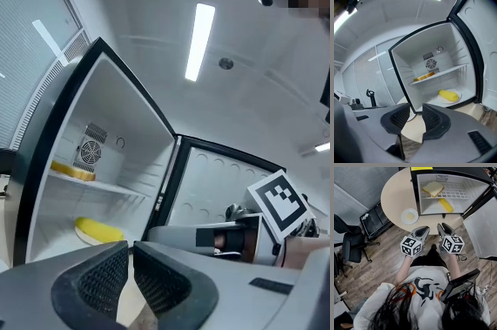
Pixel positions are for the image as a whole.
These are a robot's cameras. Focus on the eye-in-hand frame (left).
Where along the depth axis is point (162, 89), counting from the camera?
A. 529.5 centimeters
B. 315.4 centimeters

B

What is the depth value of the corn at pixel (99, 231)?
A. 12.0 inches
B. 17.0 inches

A

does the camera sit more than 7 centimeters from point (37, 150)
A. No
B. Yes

B

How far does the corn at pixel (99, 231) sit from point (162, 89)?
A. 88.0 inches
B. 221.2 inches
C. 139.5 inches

C

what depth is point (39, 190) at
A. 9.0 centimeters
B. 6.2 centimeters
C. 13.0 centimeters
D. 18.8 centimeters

C

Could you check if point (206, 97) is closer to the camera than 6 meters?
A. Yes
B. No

A

